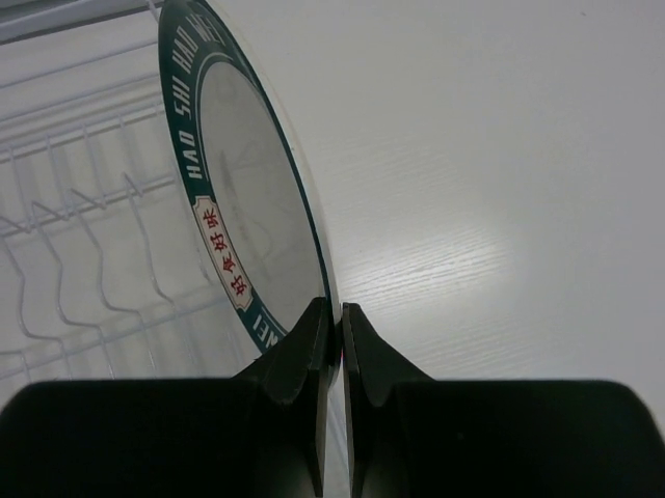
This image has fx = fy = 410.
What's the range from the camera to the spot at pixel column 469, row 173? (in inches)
~14.2 in
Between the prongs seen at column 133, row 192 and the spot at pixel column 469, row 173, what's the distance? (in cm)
~29.0 cm
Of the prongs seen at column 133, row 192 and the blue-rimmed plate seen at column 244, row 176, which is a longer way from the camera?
The prongs
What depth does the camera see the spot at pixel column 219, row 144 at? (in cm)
~19.5 cm
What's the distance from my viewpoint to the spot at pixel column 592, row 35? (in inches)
~15.0 in
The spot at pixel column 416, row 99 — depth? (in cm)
~36.7 cm
